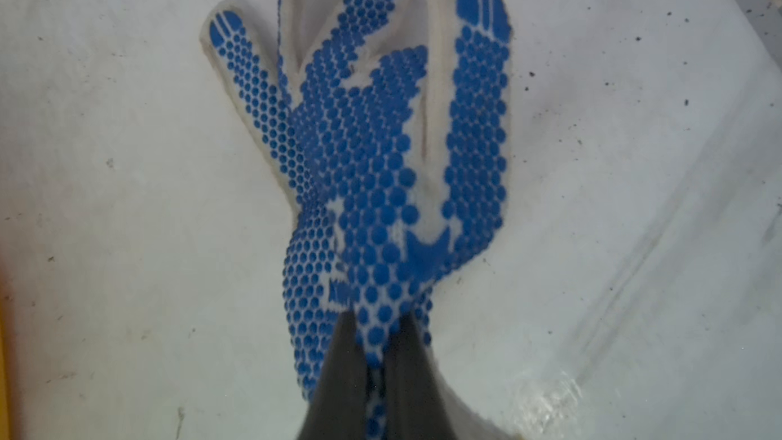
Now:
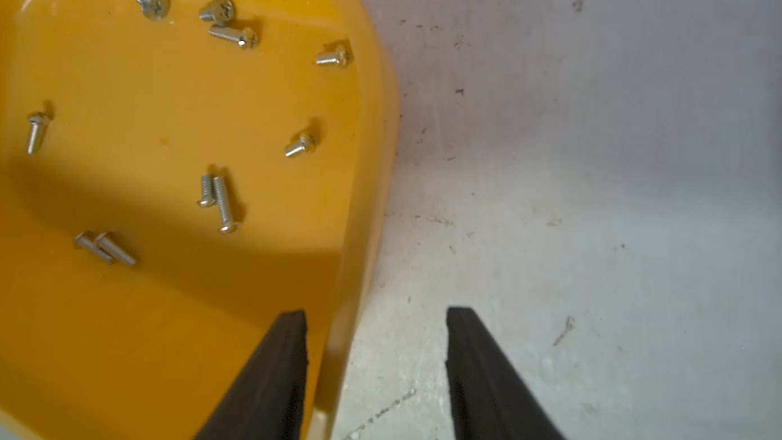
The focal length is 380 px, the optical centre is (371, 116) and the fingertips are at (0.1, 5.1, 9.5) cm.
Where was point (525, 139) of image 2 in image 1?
[107, 277]
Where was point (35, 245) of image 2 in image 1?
out of view
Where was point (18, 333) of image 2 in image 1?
out of view
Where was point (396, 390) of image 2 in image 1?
out of view
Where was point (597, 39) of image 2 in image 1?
[131, 182]
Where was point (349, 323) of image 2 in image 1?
out of view
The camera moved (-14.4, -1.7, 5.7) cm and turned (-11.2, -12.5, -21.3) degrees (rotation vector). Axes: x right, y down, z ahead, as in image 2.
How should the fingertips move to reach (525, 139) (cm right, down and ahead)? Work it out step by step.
In image 1: (107, 277)
Lens distortion: small
Without the rotation = (107, 277) rotated by (11.2, 12.5, 21.3) degrees = (200, 108)
Shift in x = 200 − 525 = -325 px
Pixels from centre = 200 − 371 = -171 px
Depth = (focal length × move right − pixels from centre × move ahead) ÷ shift = (380 × (-14.4) − (-171) × 5.7) ÷ (-325) = (-5472 − (-974.7)) ÷ (-325) = -4497.3 ÷ (-325) = 13.8 cm
Right of the camera = (x − centre x) × depth ÷ focal length = (525 − 371) × 13.8 ÷ 380 = 5.6 cm
Down from the camera = (y − centre y) × depth ÷ focal length = (139 − 116) × 13.8 ÷ 380 = 0.8 cm
Offset = (right, down, depth) − fingertips = (5.6, 0.8, 13.8) − (0.1, 5.1, 9.5) = (5.5, -4.3, 4.3) cm
If I closed now, would that point be between the fingertips? no
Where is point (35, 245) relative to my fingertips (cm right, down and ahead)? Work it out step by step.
In image 1: out of view, so can't triangulate
Depth by eye ≈ 19.3 cm
Right of the camera ≈ -17.1 cm
Down from the camera ≈ 6.1 cm
Offset = (right, down, depth) − fingertips = (-17.1, 6.1, 19.3) − (0.1, 5.1, 9.5) = (-17.2, 1.0, 9.8) cm
If I closed now, would that point be between the fingertips? no
